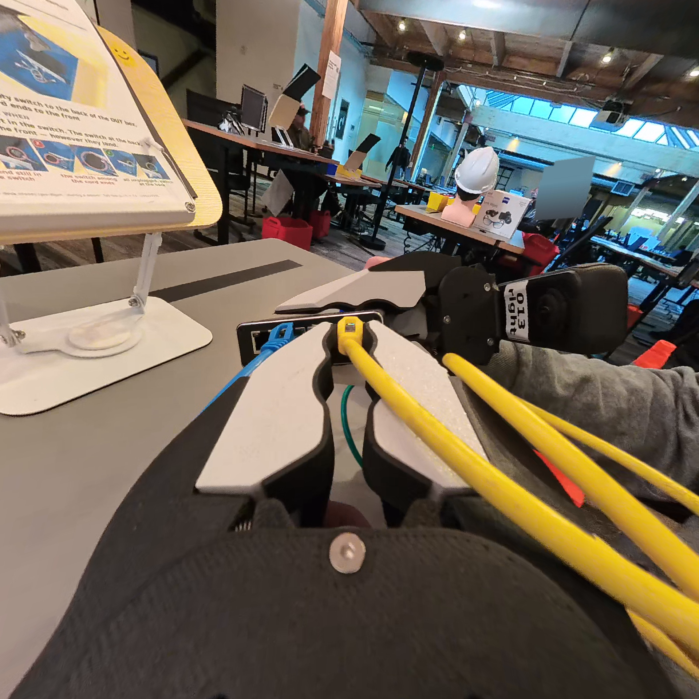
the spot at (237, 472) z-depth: 0.066 metres
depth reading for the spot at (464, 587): 0.045 metres
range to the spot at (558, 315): 0.155 metres
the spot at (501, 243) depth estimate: 1.567 metres
